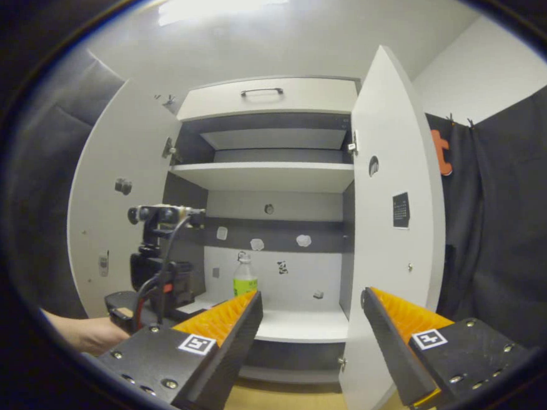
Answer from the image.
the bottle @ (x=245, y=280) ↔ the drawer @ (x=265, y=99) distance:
0.529 metres
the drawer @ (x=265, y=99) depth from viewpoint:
0.474 metres
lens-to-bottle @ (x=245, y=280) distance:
0.454 metres
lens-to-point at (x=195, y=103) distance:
0.502 metres
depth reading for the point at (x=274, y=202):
0.737 metres
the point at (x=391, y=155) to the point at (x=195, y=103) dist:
0.560 metres
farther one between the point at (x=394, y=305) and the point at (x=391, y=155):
The point at (x=391, y=155)
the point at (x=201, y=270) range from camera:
0.689 metres
